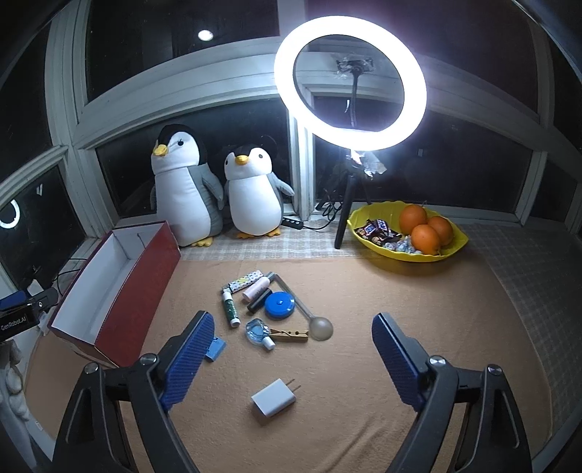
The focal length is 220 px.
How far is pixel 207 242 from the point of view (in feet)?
1.684

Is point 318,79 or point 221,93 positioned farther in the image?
point 221,93

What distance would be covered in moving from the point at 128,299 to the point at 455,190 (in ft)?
2.776

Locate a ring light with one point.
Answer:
(349, 84)

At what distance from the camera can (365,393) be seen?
24.7 cm

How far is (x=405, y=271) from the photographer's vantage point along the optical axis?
0.413 m

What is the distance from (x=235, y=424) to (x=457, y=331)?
14.83 inches

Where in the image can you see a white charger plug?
(273,398)

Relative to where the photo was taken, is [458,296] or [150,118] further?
[150,118]

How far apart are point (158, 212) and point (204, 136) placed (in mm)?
222

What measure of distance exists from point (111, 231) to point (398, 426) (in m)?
0.689

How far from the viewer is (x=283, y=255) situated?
18.64 inches

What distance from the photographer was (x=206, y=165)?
0.472 meters

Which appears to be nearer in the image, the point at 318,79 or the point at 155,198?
the point at 318,79

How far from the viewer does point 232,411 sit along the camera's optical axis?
23.5 centimetres

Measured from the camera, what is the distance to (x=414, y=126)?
0.875 feet

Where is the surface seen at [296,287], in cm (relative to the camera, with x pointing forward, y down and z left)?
(40.3, 6.4, -0.8)

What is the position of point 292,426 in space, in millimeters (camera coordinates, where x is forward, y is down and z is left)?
(220, 219, -1)

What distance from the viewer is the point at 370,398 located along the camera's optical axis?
23.9cm
